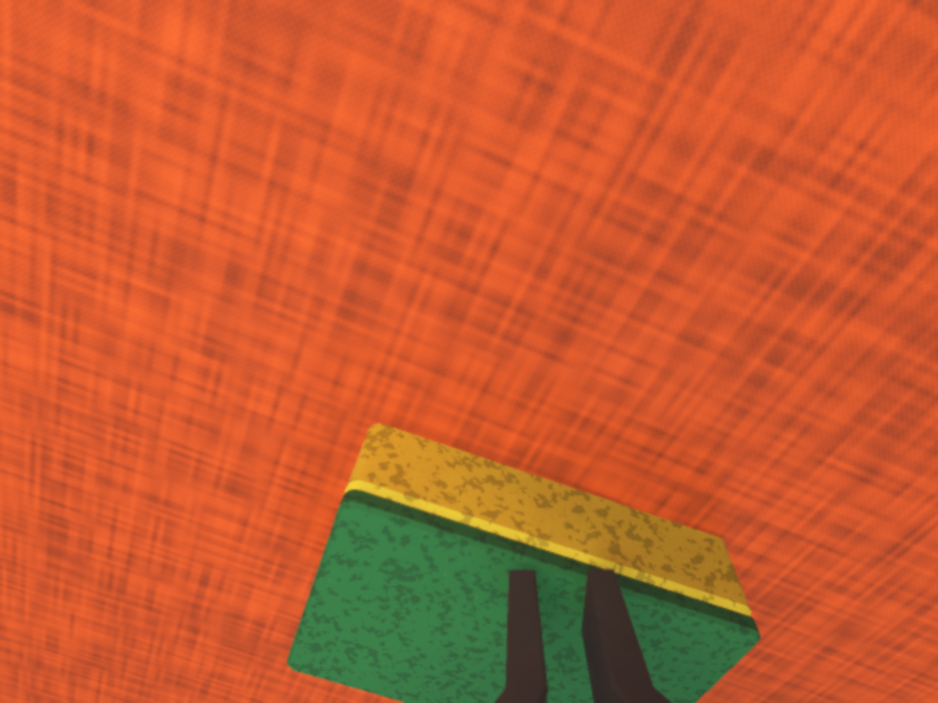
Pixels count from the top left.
### Compute the depth of the sponge located at [453, 561] in camera coordinates. (Unit: centimeters)
Roughly 13.9 centimeters from the viewpoint.

### How far is pixel [264, 90] in front of your fingers, counting only the gripper's forward direction, in centimeters?
4.2 centimeters along the approach axis.

### How far are the fingers' ends from pixel [880, 349], in centimeters?
9.8 centimeters from the fingertips.

### What's the left-right separation from the fingertips to the sponge located at [453, 561], in centimeters?
It's 2.5 centimeters to the left.

